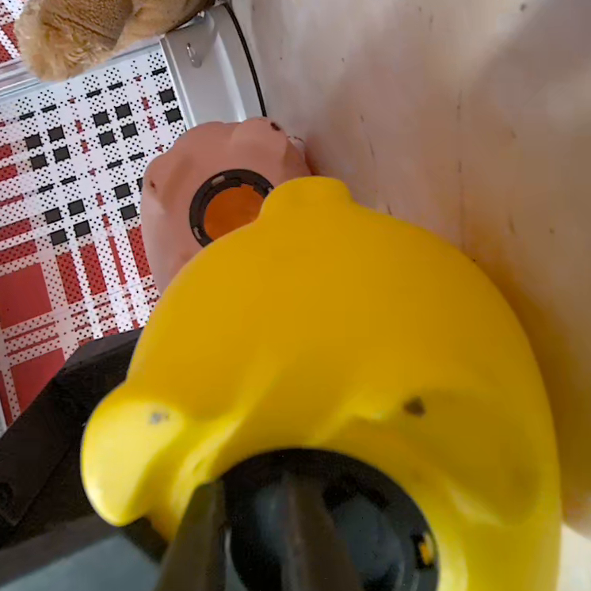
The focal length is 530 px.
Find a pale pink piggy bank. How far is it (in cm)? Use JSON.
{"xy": [209, 181], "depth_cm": 26.1}
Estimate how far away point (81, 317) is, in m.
0.739
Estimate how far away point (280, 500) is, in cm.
9.4
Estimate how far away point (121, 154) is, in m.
0.786
